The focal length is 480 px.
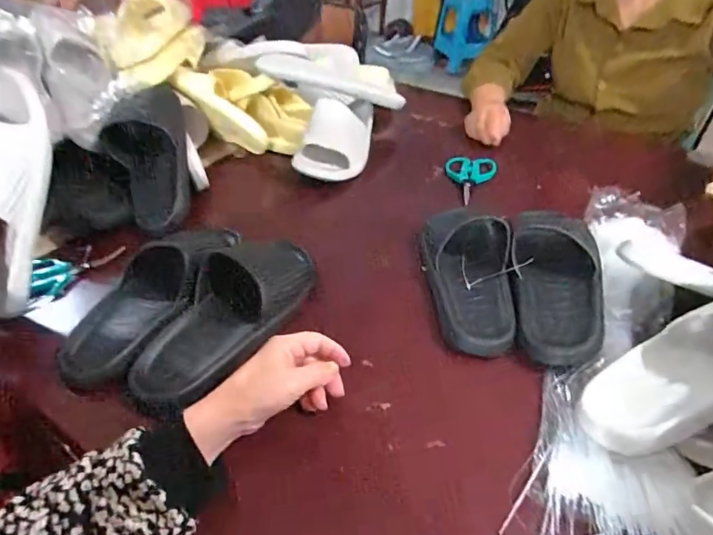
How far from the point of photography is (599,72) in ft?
3.417

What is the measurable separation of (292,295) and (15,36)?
56.5cm

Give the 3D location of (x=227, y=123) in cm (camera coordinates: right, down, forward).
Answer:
(-22.1, -24.8, 82.6)

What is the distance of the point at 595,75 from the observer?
1.055 m

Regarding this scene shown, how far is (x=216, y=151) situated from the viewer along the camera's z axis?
2.916 feet

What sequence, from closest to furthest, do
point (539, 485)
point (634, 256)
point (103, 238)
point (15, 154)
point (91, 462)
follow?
point (91, 462) < point (539, 485) < point (15, 154) < point (634, 256) < point (103, 238)

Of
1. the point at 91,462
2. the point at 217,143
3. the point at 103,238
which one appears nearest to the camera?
the point at 91,462

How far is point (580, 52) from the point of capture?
41.78 inches

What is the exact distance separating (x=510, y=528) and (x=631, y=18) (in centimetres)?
103.0

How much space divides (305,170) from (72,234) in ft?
1.185

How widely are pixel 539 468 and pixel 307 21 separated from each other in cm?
97.6

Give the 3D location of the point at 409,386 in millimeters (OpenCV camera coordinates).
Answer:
(56, 127, 511)

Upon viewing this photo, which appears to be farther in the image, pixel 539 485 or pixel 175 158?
pixel 175 158

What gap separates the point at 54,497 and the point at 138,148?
517 millimetres

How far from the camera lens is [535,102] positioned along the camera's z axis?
1.147 metres

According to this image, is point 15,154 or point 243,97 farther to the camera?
point 243,97

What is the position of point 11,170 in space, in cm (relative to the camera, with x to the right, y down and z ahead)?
(-34.9, -9.8, 48.5)

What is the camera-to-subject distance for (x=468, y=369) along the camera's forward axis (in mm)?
518

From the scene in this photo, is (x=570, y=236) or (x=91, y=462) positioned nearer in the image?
(x=91, y=462)

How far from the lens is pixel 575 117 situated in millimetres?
1132

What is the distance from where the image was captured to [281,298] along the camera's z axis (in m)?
0.566

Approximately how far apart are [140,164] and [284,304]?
1.180ft

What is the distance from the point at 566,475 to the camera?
0.422 m
